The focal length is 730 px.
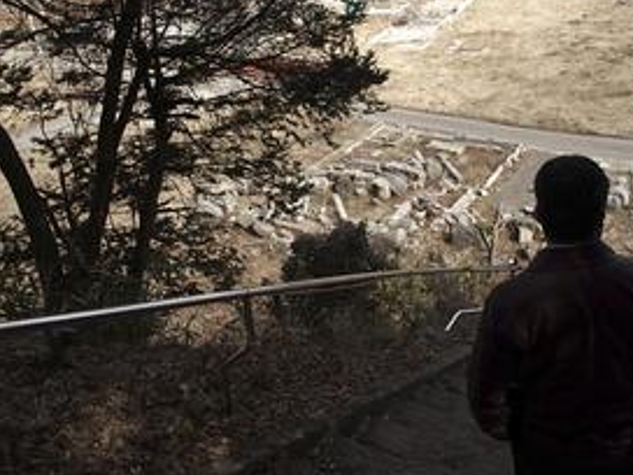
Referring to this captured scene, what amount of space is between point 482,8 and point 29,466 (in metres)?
38.3

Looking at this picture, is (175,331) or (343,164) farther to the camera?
(343,164)

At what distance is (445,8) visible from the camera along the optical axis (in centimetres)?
3824

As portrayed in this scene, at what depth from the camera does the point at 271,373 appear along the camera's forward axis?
549cm

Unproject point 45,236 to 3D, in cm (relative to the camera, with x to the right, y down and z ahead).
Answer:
(-300, -9, 919)

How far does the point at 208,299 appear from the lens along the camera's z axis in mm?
4622

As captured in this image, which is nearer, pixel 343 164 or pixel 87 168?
pixel 87 168

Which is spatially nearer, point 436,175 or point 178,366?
point 178,366

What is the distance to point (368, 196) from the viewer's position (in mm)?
18719

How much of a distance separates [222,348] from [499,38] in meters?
29.5

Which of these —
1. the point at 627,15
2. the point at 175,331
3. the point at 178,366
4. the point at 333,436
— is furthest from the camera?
the point at 627,15

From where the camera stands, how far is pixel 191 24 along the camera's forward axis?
30.0ft

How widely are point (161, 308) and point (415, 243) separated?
40.2 ft

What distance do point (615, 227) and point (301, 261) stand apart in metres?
8.75

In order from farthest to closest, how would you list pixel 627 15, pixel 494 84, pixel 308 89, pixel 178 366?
pixel 627 15 → pixel 494 84 → pixel 308 89 → pixel 178 366

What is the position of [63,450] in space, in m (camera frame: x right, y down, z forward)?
(-1.20, 1.02, 4.13)

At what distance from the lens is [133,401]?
15.5 ft

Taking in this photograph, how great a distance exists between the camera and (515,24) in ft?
112

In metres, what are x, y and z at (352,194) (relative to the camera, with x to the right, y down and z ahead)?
(0.98, -1.14, 18.84)

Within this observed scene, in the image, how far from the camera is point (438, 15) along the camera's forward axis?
37211 millimetres

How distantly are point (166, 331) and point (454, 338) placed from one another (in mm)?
2732

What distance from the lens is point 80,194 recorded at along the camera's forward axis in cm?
942

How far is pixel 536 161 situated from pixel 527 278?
18080 millimetres
